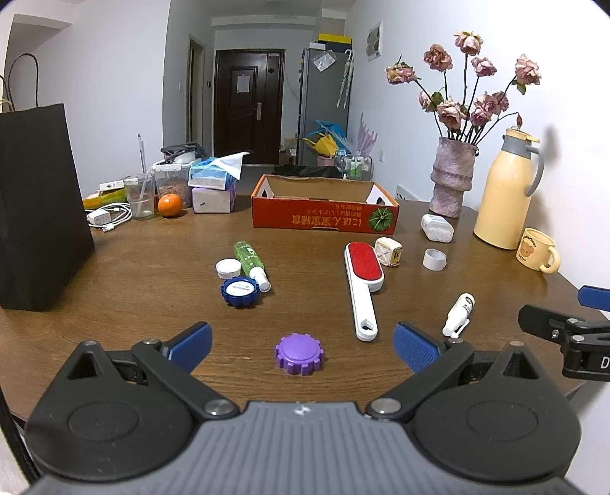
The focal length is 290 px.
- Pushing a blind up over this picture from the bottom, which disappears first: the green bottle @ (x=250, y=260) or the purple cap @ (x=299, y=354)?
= the purple cap
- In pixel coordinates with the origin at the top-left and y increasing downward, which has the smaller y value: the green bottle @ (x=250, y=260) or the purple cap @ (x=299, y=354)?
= the green bottle
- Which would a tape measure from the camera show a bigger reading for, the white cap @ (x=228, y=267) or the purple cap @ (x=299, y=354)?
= the white cap
